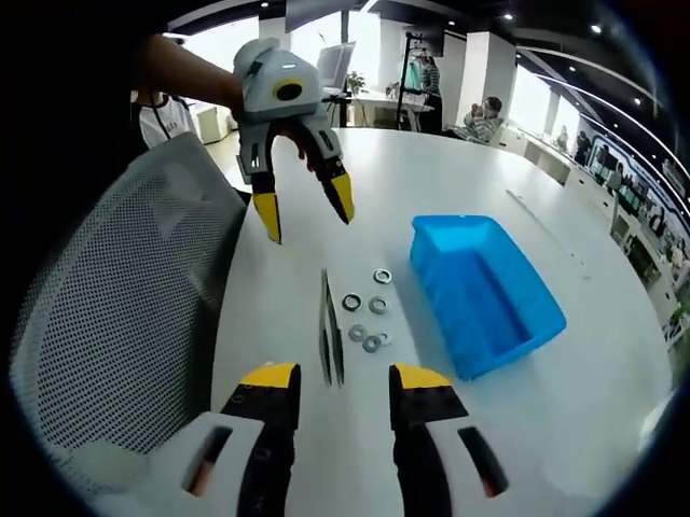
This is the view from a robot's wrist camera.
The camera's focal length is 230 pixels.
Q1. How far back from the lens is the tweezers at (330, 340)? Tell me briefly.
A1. The distance between the lens and the tweezers at (330, 340) is 188 millimeters.

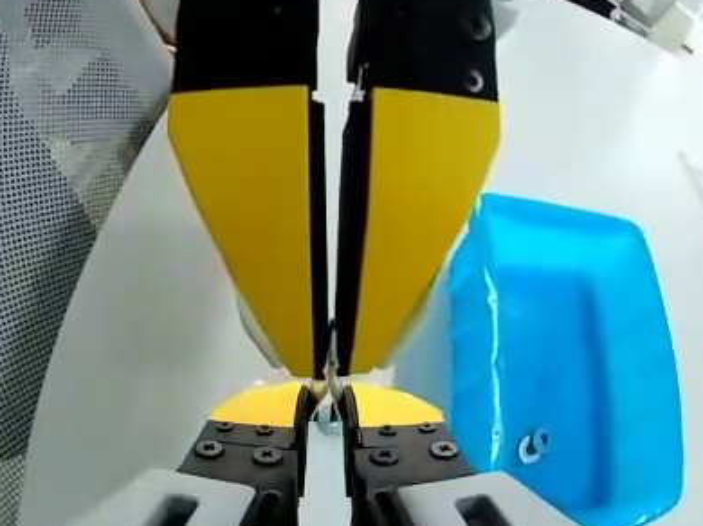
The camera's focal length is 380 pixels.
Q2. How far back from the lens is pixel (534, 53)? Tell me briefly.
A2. The distance between the lens and pixel (534, 53) is 378 millimeters.

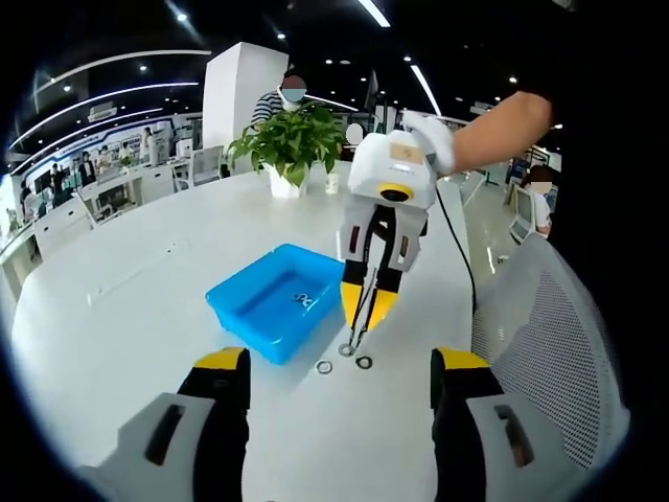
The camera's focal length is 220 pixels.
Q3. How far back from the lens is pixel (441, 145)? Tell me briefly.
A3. The distance between the lens and pixel (441, 145) is 143 millimeters.

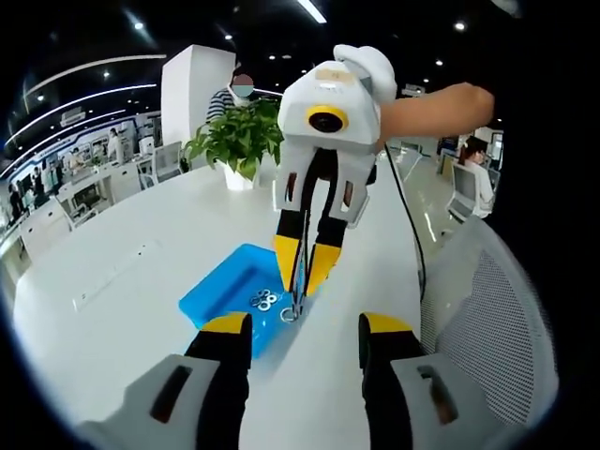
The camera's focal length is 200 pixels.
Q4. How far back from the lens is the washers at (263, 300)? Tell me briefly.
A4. The distance between the lens and the washers at (263, 300) is 293 millimeters.

